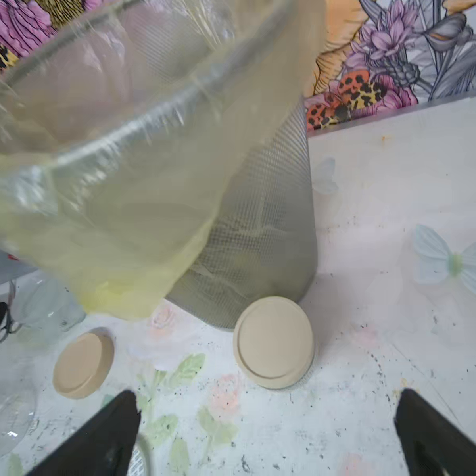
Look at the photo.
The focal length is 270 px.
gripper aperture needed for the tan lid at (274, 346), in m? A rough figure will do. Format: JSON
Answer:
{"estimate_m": 0.08}
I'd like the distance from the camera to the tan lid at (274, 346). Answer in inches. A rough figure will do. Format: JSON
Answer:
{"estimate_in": 10}
